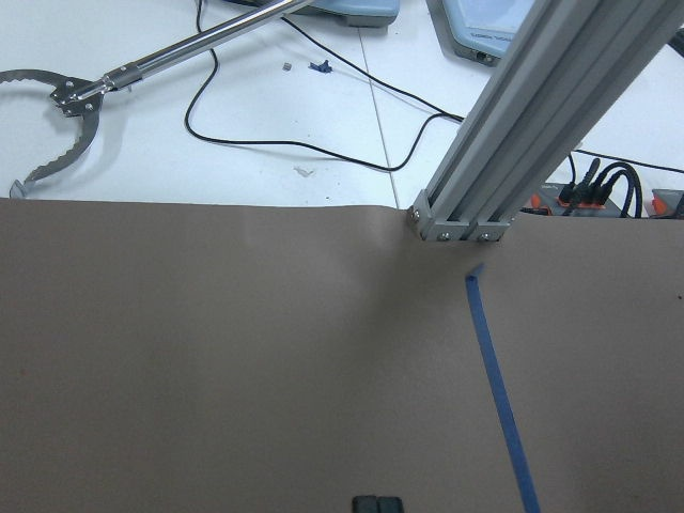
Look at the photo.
Given point (84, 71) and point (449, 464), return the one closer to the camera.
=> Point (449, 464)
depth from camera for point (314, 378)
Round it.
=> Approx. 30 cm
Range to point (337, 338)? Round it.
=> Approx. 32 cm
Check the photo: how much farther is point (432, 230) than point (9, 447)? Round it.
=> Approx. 11 cm
Estimate the camera's range to point (422, 420). Round it.
=> Approx. 30 cm
